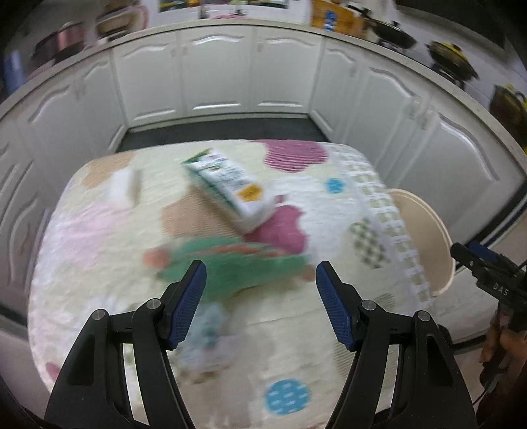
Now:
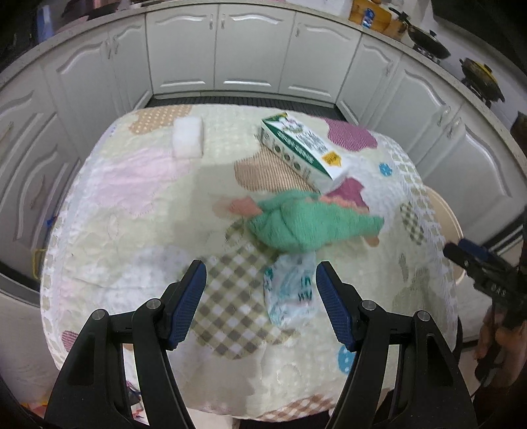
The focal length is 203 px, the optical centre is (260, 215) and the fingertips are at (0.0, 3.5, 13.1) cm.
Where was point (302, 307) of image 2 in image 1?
[210, 355]
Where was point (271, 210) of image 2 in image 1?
[178, 261]
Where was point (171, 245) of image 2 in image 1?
[110, 294]
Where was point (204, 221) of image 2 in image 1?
[134, 271]
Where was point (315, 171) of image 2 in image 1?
[229, 211]
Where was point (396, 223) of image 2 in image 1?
[344, 248]
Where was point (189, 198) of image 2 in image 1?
[123, 250]
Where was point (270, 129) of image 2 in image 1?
[190, 171]
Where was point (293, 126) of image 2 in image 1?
[212, 163]
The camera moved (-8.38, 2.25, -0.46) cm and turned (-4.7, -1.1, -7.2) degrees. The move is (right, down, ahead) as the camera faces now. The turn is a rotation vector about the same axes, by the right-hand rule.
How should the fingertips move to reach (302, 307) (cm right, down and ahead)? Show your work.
In image 1: (210, 355)
Lens distortion: too large to triangulate
Estimated depth ≈ 13.9 cm
Right of the camera ≈ 3.1 cm
Down from the camera ≈ 6.9 cm
From the fingertips = (right, down, depth) − fingertips = (3.1, 6.9, 13.9) − (0.0, 3.5, 13.1) = (3.1, 3.4, 0.8) cm
Between the fingers? no
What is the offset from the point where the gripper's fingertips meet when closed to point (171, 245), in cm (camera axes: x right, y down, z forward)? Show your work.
In image 1: (110, 294)
Lens distortion: too large to triangulate
Estimated depth ≈ 17.9 cm
Right of the camera ≈ -8.6 cm
Down from the camera ≈ 2.8 cm
From the fingertips = (right, down, depth) − fingertips = (-8.6, 2.8, 17.9) − (0.0, 3.5, 13.1) = (-8.6, -0.7, 4.8) cm
Between the fingers? no
